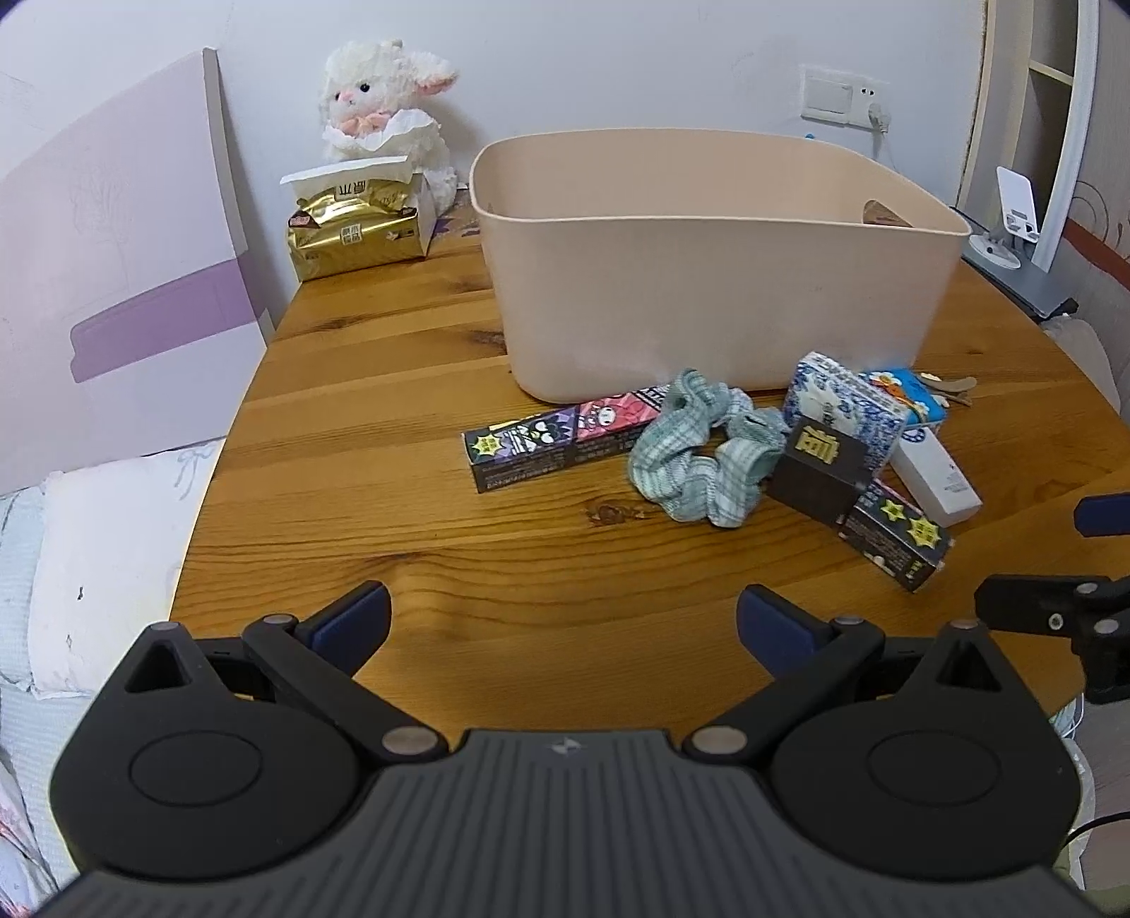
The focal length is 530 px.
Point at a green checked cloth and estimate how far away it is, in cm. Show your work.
Location: (720, 489)
Opposite edges: (649, 425), (760, 481)
Apparent size = sqrt((760 - 649)**2 + (481 - 425)**2) = 124 px
Real size ~ 5.7 cm
Distance = focal length * real size / apparent size = 530 * 5.7 / 124 = 24.4 cm
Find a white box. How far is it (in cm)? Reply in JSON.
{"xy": [931, 476], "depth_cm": 23.6}
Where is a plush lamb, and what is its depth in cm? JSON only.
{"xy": [374, 87], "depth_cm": 42.9}
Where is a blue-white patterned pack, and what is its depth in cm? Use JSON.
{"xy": [825, 390], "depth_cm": 24.5}
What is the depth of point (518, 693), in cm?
19.7
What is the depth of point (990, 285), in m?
0.429
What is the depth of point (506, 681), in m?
0.201
